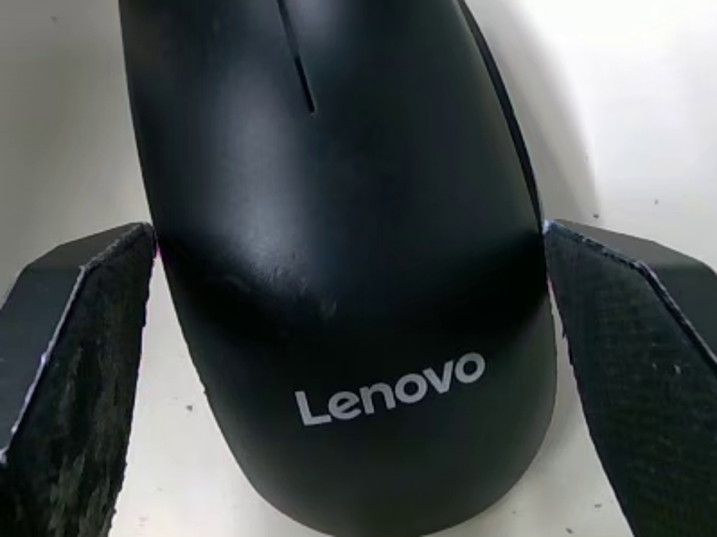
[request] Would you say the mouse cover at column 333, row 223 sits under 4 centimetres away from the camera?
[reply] no
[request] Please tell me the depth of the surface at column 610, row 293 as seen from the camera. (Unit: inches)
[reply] The camera is 3.5 inches from the surface at column 610, row 293.
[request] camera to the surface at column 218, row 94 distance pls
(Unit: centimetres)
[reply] About 10.8 centimetres from the camera.
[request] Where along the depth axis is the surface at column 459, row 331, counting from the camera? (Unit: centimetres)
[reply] I'd say 9.8 centimetres.
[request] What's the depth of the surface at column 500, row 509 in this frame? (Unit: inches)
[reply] It's roughly 4.7 inches from the lens.
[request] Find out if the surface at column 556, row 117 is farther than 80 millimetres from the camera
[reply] yes
